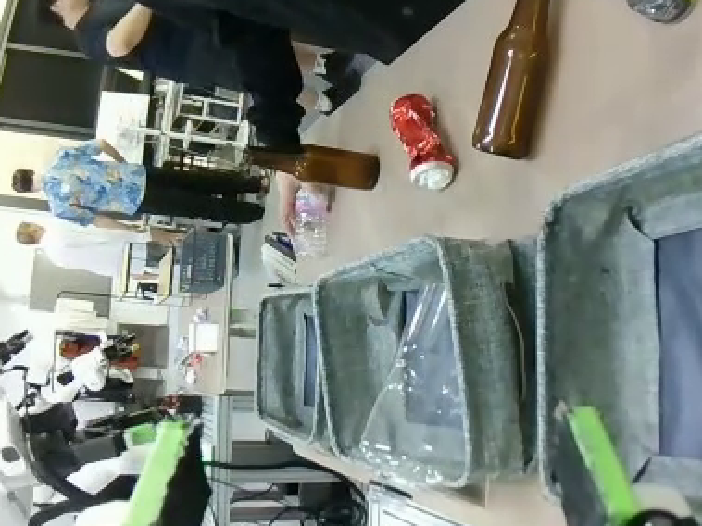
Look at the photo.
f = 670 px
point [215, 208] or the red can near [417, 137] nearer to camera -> red can near [417, 137]
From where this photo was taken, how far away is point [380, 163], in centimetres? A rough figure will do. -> 94
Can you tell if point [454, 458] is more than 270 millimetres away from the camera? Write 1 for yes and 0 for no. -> 1
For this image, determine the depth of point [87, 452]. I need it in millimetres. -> 748
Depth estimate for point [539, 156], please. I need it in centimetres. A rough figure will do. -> 61
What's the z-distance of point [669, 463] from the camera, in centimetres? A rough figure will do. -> 42
